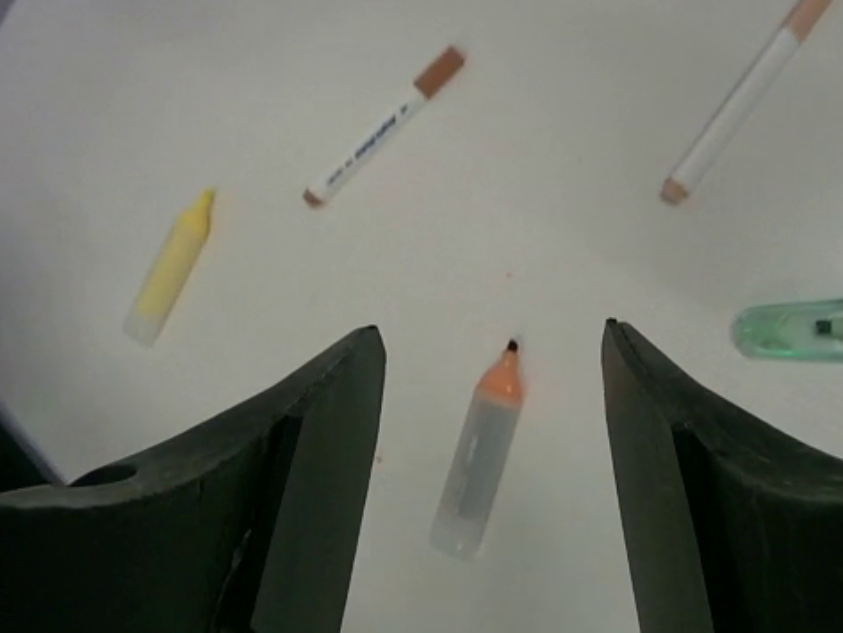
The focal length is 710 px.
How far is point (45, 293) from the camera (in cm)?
49.6
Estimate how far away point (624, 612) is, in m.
0.299
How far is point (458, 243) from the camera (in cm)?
37.2
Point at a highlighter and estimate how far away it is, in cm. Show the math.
Position in the image: (182, 246)
Endpoints: (136, 339), (210, 189)
Size in the image = sqrt((210 - 136)^2 + (339 - 189)^2) = 167 px
Real size ≈ 10.8 cm
Distance from the camera = focal length * real size / size in the image = 710 * 10.8 / 167 = 45.9 cm
